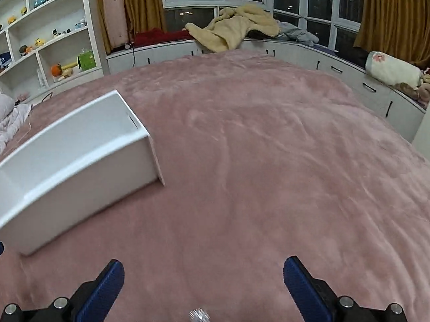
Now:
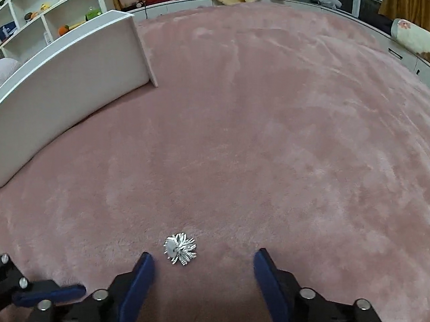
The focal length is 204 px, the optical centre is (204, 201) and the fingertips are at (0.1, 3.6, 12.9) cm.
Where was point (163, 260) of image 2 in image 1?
out of view
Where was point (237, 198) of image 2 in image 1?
[231, 288]
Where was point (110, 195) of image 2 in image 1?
[148, 285]
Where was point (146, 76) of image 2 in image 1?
[155, 175]
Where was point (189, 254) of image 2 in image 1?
out of view
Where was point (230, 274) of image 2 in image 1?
out of view
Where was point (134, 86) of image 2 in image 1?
[146, 183]
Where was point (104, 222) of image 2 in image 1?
[147, 303]
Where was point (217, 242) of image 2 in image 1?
[222, 314]
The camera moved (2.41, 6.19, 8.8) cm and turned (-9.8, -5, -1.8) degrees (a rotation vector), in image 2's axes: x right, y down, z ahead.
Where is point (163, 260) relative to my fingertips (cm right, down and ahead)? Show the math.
Match in image 1: out of view, so can't triangulate
Depth ≈ 11.9 cm
Right of the camera ≈ -2.5 cm
Down from the camera ≈ 3.6 cm
From the fingertips = (right, down, depth) − fingertips = (-2.5, 3.6, 11.9) − (0.1, 3.6, 12.9) = (-2.6, 0.0, -1.0) cm
Would the fingertips close on that exact spot? maybe
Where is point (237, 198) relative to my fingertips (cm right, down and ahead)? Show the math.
Match in image 1: (231, 288)
Lens distortion: too large to triangulate
Depth ≈ 13.0 cm
Right of the camera = (x − centre x) × depth ÷ focal length = (237 − 204) × 13.0 ÷ 204 = 2.1 cm
Down from the camera = (y − centre y) × depth ÷ focal length = (198 − 201) × 13.0 ÷ 204 = -0.2 cm
From the fingertips = (right, down, depth) − fingertips = (2.1, -0.2, 13.0) − (0.1, 3.6, 12.9) = (2.0, -3.8, 0.1) cm
Would the fingertips close on that exact spot? no
